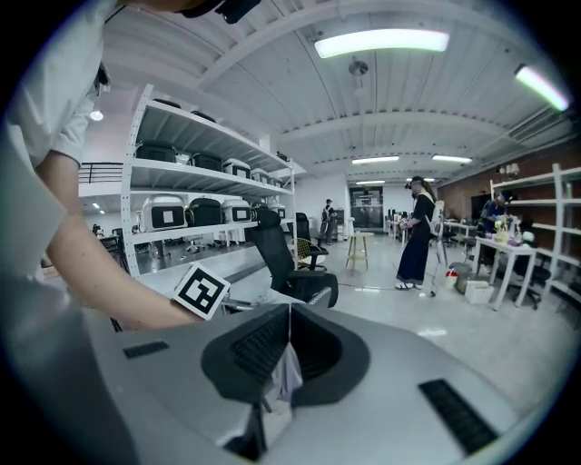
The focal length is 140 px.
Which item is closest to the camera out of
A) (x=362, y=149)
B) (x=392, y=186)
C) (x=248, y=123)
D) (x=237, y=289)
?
(x=237, y=289)

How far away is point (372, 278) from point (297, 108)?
312.8 centimetres

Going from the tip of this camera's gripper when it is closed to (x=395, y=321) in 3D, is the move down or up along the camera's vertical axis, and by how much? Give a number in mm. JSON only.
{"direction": "down", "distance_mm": 867}

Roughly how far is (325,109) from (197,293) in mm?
2864

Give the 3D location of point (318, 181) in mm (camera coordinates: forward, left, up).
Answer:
(4747, -958, 1919)

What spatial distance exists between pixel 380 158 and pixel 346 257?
2604 mm

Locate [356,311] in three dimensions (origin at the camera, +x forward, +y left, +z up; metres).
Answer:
(1.378, -0.743, -0.887)

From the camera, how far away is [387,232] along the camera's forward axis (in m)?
4.44

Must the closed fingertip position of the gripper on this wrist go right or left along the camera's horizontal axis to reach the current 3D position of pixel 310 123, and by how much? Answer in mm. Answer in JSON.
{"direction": "right", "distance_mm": 363}

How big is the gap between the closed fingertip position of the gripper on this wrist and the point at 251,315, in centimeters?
3.0

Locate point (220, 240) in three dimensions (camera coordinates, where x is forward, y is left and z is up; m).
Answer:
(4.315, 2.410, -0.207)

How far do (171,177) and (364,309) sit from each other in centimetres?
226.6

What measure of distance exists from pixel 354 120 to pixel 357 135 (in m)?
0.69

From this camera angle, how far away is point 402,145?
255.0 cm

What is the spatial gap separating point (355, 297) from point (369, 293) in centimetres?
22.3

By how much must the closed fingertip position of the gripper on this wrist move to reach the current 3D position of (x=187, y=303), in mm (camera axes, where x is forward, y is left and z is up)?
(51, 144, -48)

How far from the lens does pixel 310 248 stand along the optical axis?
2.16 meters

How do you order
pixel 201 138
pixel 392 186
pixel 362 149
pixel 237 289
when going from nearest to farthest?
pixel 201 138 < pixel 237 289 < pixel 362 149 < pixel 392 186

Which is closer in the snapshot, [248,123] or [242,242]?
[248,123]

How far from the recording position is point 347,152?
338.0cm

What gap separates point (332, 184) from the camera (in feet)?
15.06

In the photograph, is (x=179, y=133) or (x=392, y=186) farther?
(x=392, y=186)

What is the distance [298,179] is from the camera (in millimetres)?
4952

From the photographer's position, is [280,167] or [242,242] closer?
[280,167]

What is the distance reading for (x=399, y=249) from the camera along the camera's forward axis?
3.34 metres

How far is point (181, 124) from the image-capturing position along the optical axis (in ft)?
2.37

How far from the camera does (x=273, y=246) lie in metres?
1.18
